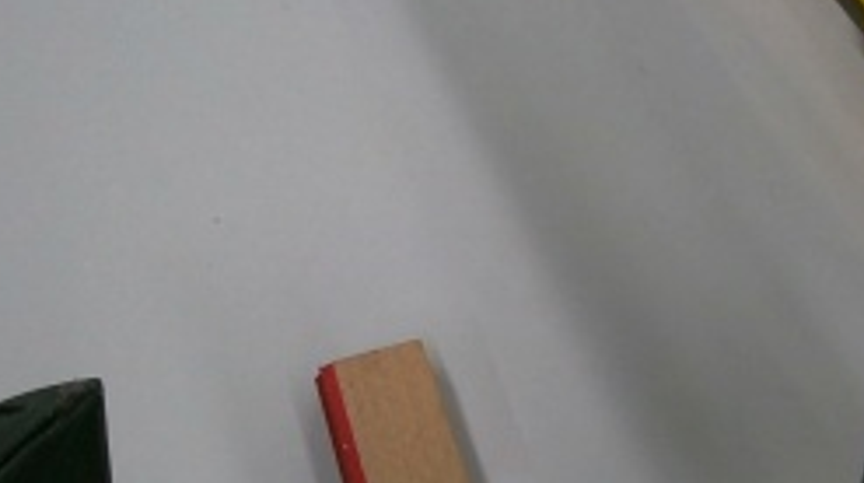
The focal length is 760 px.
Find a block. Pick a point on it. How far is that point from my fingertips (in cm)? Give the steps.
Where the fingertips would meet: pixel (464, 390), depth ≈ 11.2 cm
Block: pixel (393, 435), depth ≈ 15.7 cm
Ahead = object depth - fingertip depth = 15.7 - 11.2 = 4.5 cm
Right of the fingertips ≈ -1.1 cm
Down from the fingertips ≈ 1.2 cm
Straight-line distance = √(ahead² + right² + down²) = √(4.5² + (-1.1)² + 1.2²) = 4.8 cm
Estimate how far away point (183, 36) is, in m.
0.22
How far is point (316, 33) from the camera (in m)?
0.22
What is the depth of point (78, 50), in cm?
21.4
